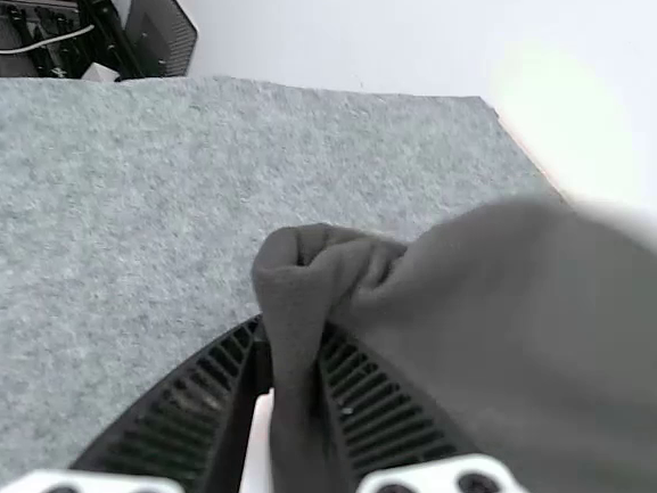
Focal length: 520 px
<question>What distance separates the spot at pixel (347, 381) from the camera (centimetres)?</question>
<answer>About 10.9 cm</answer>
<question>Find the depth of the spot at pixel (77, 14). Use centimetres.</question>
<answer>About 119.5 cm</answer>
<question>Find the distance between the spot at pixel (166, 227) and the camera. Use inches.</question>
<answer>About 10.7 in</answer>
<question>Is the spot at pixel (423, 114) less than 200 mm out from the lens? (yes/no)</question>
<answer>No</answer>
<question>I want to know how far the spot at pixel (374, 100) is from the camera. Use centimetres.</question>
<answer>About 44.3 cm</answer>
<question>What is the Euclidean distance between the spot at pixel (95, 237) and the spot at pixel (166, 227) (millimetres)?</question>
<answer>About 36 mm</answer>
